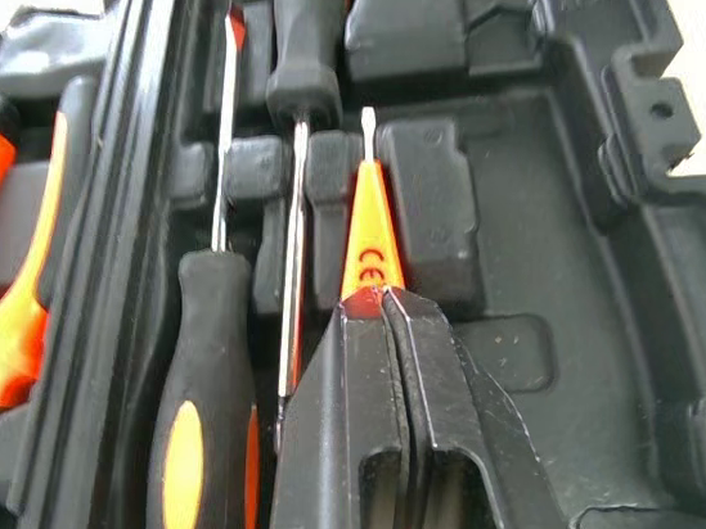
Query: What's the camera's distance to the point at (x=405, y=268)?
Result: The depth is 121 millimeters.
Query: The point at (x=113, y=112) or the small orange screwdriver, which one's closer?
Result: Looks like the small orange screwdriver.
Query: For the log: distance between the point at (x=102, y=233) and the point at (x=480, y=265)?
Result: Around 98 millimeters.
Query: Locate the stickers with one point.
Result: I can't spot any stickers.
